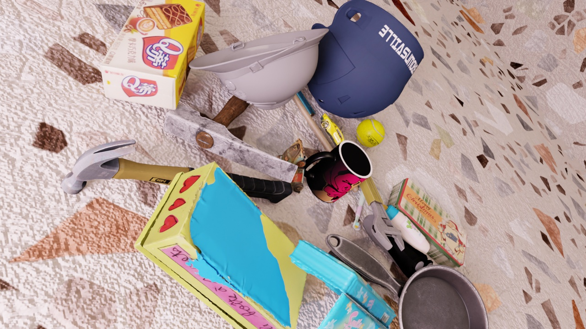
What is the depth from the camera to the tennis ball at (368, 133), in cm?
98.0
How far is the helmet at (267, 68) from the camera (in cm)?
72.5
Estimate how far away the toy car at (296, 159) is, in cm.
73.6
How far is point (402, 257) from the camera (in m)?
0.791
